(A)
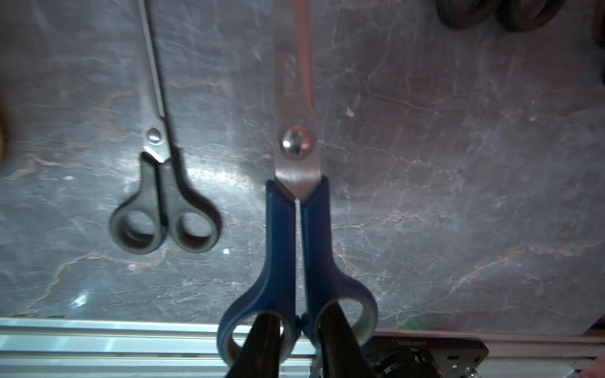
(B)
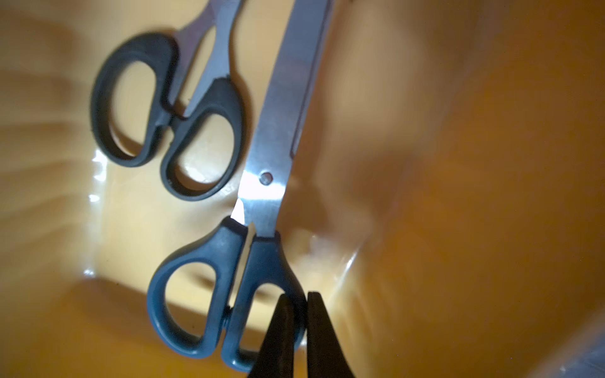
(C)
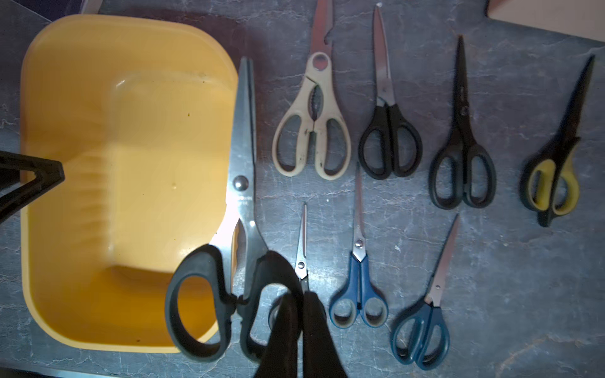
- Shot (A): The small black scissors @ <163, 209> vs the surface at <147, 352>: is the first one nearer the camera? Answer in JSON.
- {"result": true}
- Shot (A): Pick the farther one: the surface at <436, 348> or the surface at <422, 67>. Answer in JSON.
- {"result": "surface at <436, 348>"}
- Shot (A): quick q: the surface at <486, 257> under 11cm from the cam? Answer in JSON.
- {"result": false}
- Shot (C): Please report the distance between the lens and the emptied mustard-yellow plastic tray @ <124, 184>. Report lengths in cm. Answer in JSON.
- {"result_cm": 22.5}
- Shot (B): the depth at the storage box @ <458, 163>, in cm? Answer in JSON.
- {"result_cm": 8.3}
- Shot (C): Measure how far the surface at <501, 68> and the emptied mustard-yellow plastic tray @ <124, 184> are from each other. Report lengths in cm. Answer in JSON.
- {"result_cm": 42.7}
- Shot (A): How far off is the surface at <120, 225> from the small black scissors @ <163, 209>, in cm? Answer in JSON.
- {"result_cm": 3.1}
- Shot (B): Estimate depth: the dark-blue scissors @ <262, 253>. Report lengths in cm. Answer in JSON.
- {"result_cm": 8.0}
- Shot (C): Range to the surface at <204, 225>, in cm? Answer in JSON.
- {"result_cm": 23.2}
